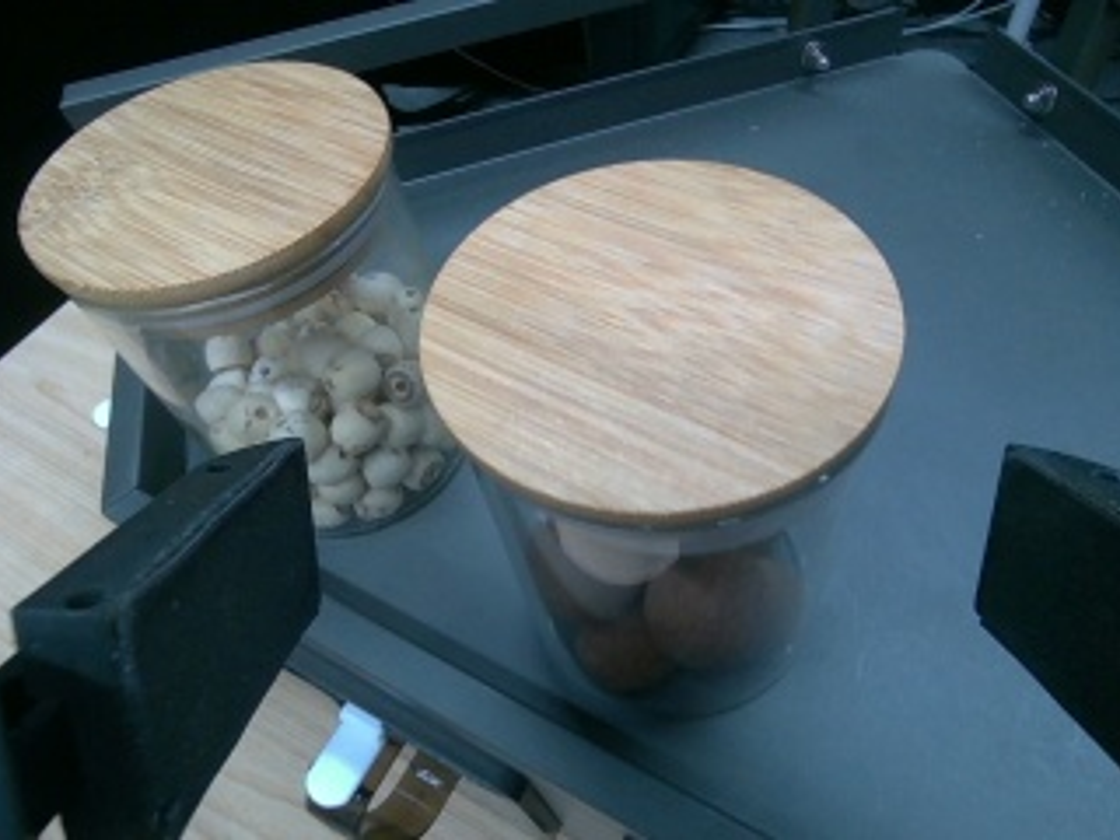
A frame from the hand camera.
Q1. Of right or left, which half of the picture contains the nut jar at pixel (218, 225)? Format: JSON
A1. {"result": "left"}

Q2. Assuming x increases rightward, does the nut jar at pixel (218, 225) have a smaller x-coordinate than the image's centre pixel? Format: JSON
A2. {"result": "yes"}

